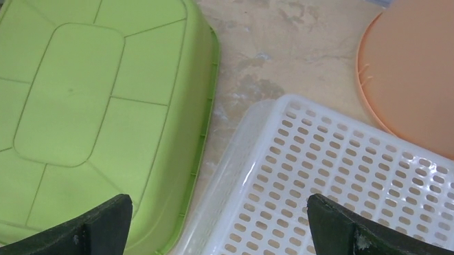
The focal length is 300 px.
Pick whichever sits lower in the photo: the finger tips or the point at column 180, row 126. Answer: The finger tips
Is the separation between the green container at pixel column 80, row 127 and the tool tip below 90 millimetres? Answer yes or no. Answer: No
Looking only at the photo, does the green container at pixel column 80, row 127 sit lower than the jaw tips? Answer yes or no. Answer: No
